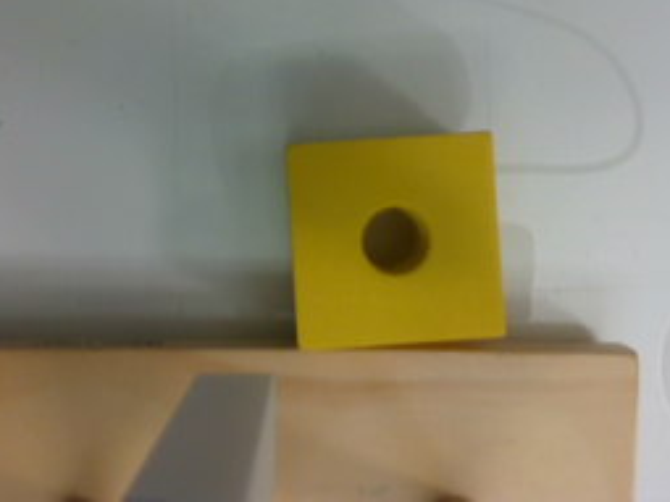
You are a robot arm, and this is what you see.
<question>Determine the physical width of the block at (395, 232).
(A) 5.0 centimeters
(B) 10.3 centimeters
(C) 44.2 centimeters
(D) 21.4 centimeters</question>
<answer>(A) 5.0 centimeters</answer>
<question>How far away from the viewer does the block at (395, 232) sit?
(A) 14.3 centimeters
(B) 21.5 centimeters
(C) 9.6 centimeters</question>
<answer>(B) 21.5 centimeters</answer>
